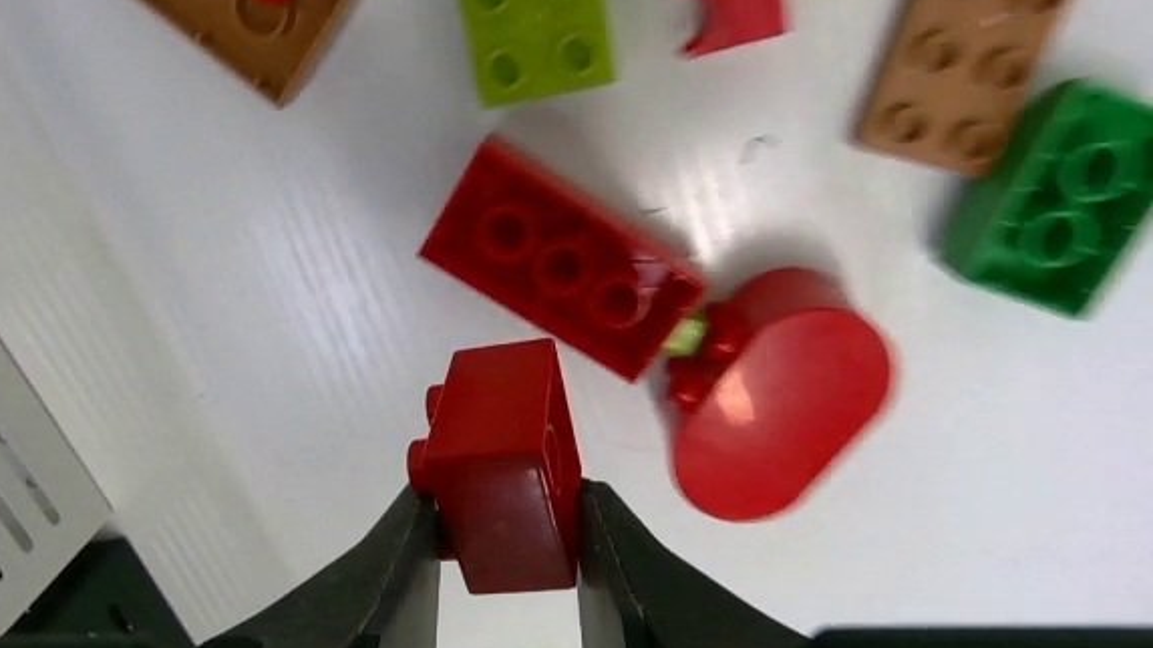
[request] If a card slides sideways across the lens and the red round lego at (797,369) is still visible after the long red lego at (520,236) is hidden, which side did the card come from, left or right?
(a) right (b) left
[reply] b
[request] If a vertical line swept across the image from left to right, which would it hit last: the long red lego at (520,236) or the red round lego at (797,369)?
(a) the long red lego (b) the red round lego
[reply] b
